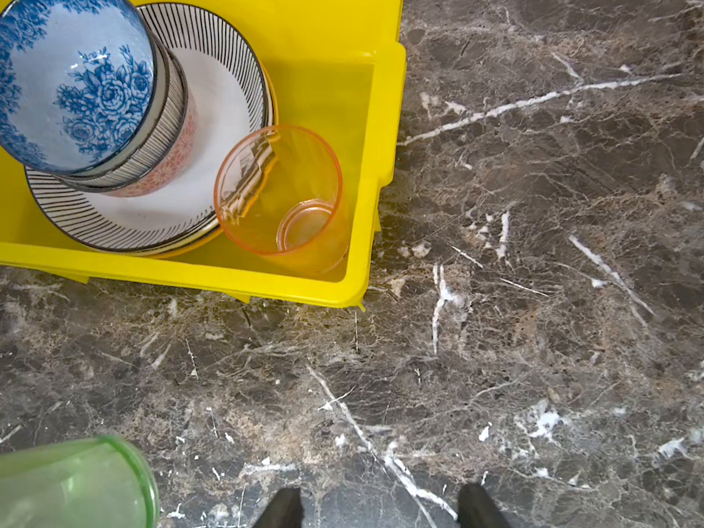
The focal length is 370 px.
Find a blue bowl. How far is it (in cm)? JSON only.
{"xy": [69, 59], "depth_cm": 26.7}
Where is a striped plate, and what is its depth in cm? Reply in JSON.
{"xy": [158, 222], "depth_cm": 30.4}
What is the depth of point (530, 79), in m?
0.339
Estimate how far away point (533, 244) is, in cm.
31.1
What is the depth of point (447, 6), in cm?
36.1
